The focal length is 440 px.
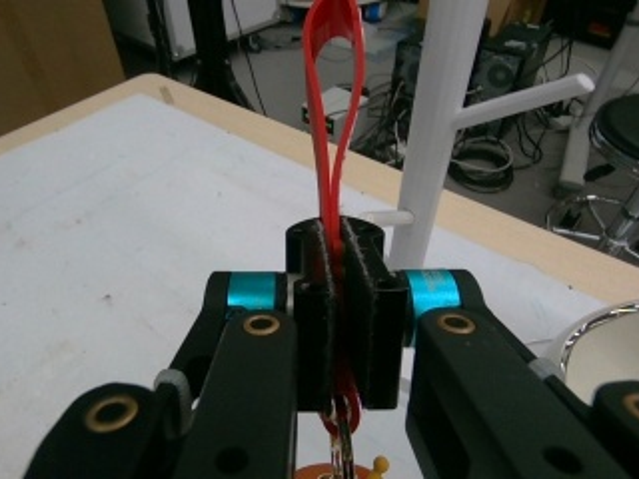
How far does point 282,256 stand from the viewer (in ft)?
1.25

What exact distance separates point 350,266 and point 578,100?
199.6 centimetres

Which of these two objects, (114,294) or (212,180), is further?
(212,180)

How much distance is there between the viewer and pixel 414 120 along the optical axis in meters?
0.19

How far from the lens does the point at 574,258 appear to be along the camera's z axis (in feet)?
1.33

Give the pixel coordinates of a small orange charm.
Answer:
[314, 472]

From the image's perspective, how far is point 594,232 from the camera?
1.28 metres

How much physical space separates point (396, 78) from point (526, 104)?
152.3cm

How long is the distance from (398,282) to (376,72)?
2131 mm

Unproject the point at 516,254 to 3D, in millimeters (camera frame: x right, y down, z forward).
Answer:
(175, 13, 404)

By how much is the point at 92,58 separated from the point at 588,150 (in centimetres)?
190.9

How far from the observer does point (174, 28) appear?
1574mm

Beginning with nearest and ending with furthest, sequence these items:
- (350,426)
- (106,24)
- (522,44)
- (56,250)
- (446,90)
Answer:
1. (350,426)
2. (446,90)
3. (56,250)
4. (522,44)
5. (106,24)

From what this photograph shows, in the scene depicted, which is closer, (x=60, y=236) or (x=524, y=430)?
(x=524, y=430)

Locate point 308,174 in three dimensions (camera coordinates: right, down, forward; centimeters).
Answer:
(-1.3, -7.0, 46.7)

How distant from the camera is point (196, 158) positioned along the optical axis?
491 mm

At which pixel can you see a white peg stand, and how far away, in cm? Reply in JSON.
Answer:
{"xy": [444, 120], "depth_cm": 18.0}

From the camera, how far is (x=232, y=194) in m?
0.45

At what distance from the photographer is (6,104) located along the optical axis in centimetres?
164.1
